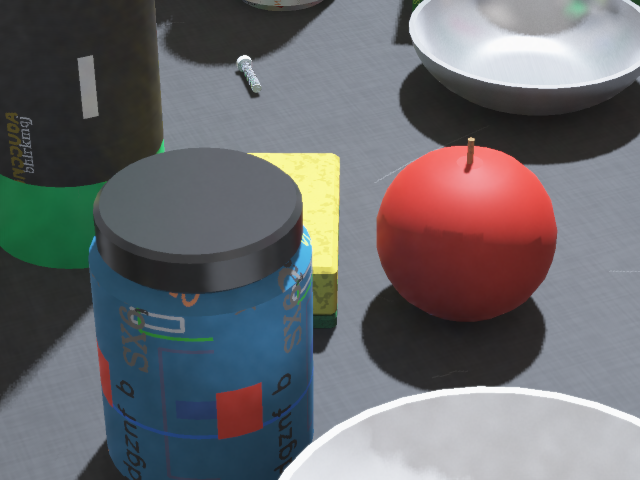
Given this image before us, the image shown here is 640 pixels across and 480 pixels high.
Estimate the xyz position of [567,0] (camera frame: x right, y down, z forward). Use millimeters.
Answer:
(126, -122, 829)

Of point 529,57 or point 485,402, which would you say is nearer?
point 485,402

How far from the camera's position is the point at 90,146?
25.34 inches

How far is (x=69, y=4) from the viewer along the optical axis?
60.8cm

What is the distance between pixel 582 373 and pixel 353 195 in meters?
0.151

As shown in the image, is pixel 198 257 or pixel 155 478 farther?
pixel 155 478

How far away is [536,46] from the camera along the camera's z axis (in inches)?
32.54

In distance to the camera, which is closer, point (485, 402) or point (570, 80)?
point (485, 402)

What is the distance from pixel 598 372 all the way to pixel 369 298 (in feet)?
0.322

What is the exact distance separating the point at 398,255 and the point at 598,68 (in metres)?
0.235

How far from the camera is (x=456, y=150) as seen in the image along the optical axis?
2.063 feet

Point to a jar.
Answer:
(203, 317)

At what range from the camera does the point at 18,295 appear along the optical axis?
0.659 metres

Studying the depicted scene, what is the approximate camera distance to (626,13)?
0.807 m

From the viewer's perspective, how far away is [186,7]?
87.5 cm

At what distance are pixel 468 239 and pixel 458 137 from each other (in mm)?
166

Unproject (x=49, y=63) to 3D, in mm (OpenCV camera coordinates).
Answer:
(-103, -67, 620)

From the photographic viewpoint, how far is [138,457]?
21.58 inches
